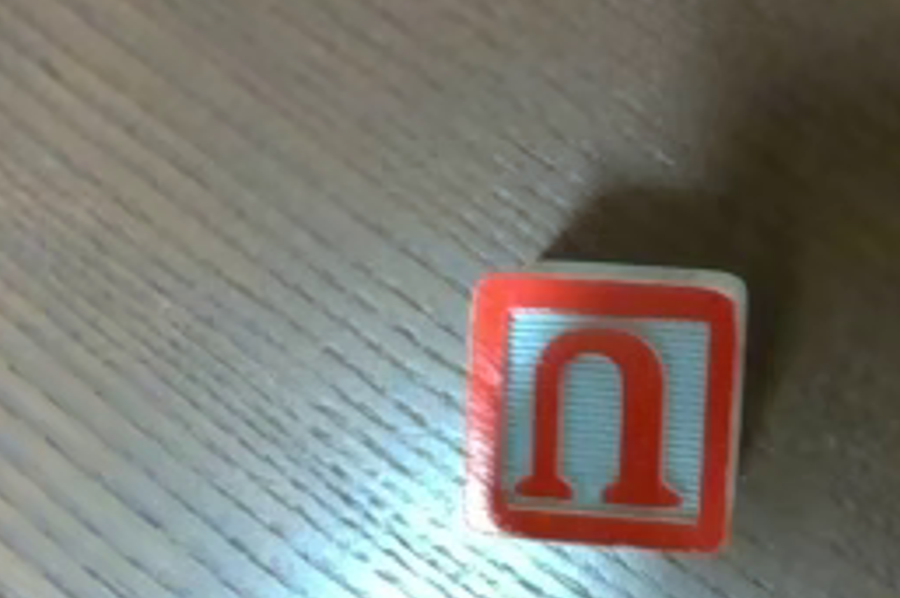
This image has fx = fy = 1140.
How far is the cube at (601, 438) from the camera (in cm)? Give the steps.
Physical size ≈ 3.1 cm
Edge pixels: (595, 543), (611, 267)
Size in the image = √((611 − 595)² + (543 − 267)²) = 276 px
Distance from the camera = focal length × physical size / size in the image = 1140 × 3.1 / 276 = 12.8 cm
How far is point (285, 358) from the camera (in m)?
0.164
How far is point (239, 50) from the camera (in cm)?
16.1
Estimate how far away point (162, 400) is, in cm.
16.8
